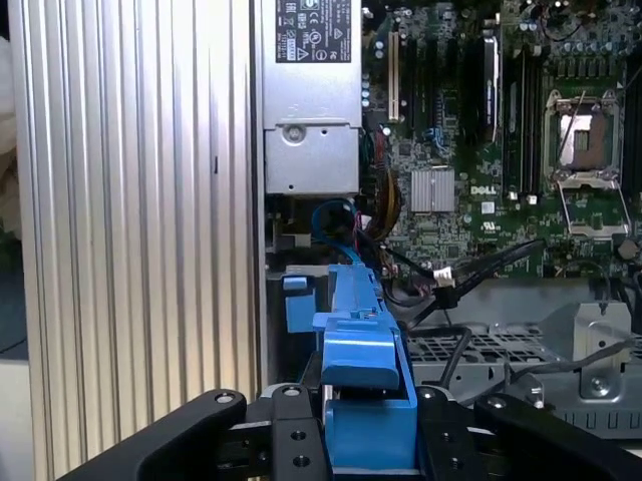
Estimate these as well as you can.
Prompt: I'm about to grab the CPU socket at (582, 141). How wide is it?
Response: 7.7cm.

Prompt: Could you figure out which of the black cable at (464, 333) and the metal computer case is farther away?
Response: The metal computer case.

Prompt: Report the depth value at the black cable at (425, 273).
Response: 30.4cm.

